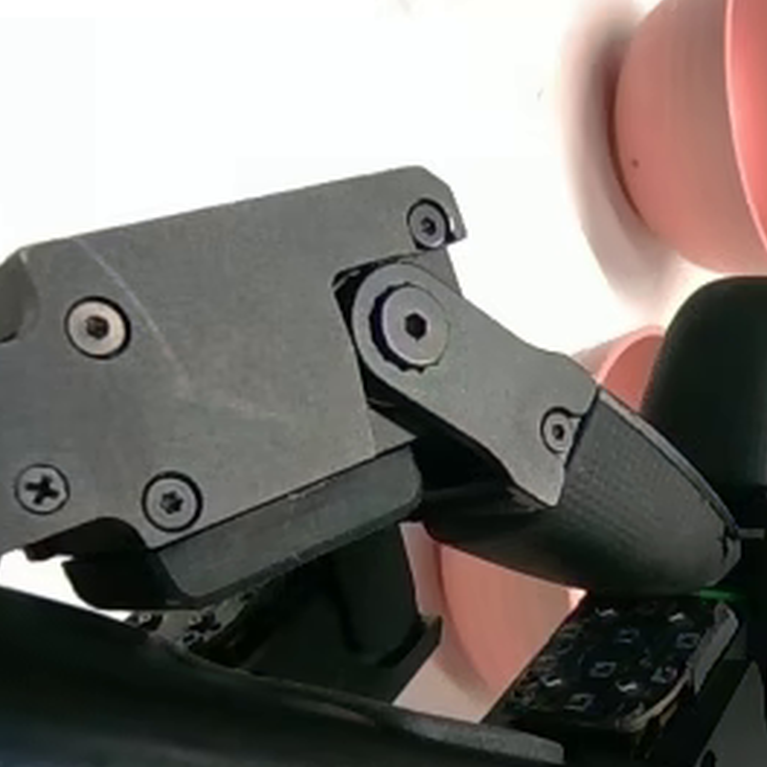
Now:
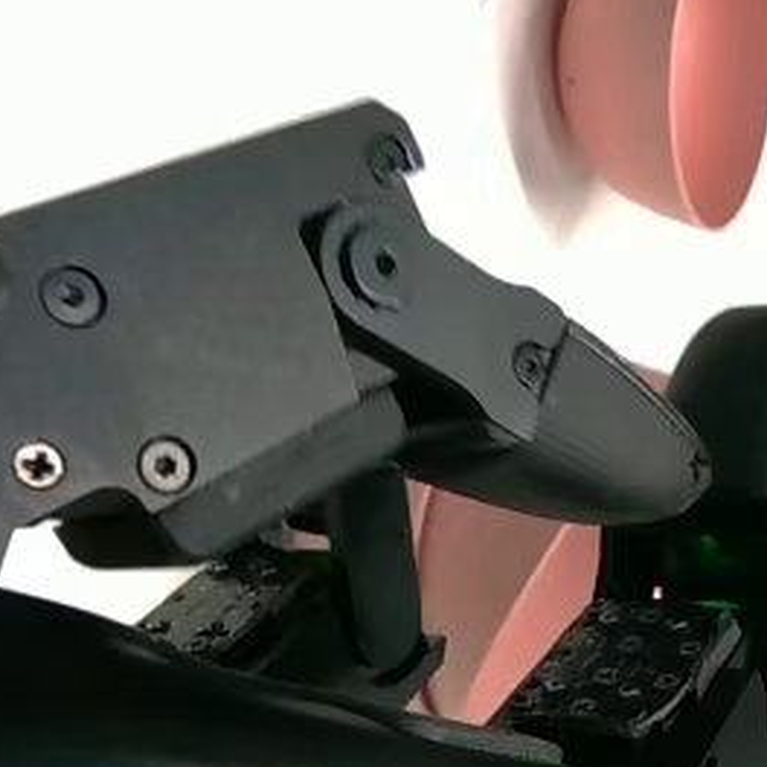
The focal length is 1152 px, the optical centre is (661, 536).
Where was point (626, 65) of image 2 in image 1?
[687, 132]
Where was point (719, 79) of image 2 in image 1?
out of view
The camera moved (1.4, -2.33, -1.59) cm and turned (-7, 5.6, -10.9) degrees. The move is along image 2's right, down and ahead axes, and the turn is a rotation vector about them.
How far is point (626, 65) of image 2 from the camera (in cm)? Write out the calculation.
Match in image 1: (687, 132)
Lens distortion: small
Without the rotation = (687, 132) rotated by (7, -5.6, 10.9) degrees = (667, -31)
Parallax in y = -31 - 65 = -96 px
Pixels from centre = -31 - 536 = -567 px
Depth = (focal length × move down - pixels from centre × move ahead) / parallax = (1152 × (-2.33) - (-567) × (-1.59)) / (-96) = (-2684.16 - 901.53) / (-96) = -3585.69 / (-96) = 37.4 cm
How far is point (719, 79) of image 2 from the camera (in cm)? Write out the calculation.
Match in image 1: out of view, so can't triangulate
Estimated depth ≈ 45.9 cm
